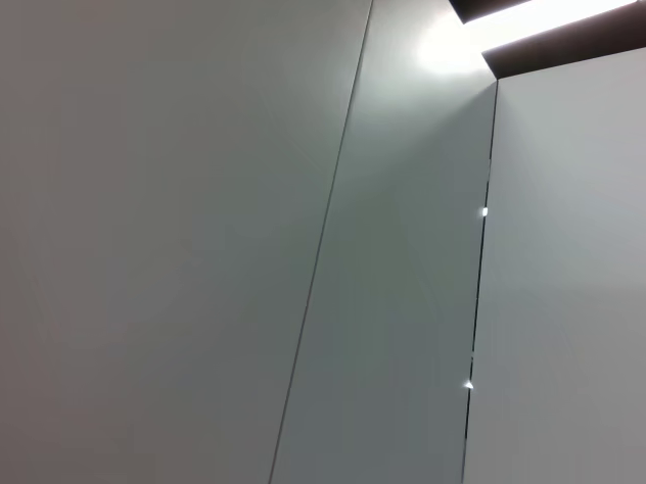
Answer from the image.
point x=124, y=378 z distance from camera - 0.449 m.
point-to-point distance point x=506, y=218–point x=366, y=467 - 0.497 m.
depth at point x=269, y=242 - 0.584 m.
